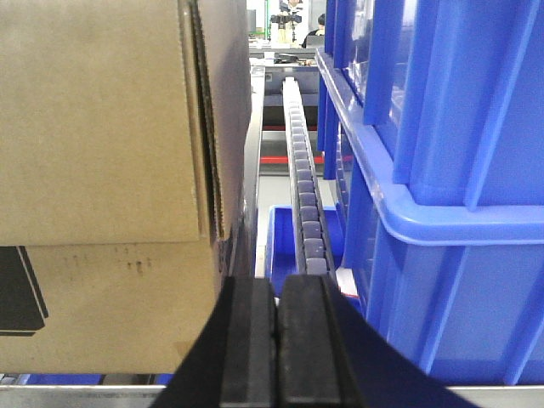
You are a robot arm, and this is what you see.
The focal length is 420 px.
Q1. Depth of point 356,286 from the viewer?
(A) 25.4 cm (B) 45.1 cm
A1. B

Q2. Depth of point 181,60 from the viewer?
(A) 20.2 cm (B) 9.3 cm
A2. A

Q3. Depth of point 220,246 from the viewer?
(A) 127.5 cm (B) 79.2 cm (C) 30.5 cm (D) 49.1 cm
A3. C

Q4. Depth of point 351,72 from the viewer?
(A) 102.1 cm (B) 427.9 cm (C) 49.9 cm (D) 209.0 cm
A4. C

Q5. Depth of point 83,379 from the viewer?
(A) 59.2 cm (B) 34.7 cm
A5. B

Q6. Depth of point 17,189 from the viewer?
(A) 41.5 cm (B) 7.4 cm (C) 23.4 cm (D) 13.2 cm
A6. C

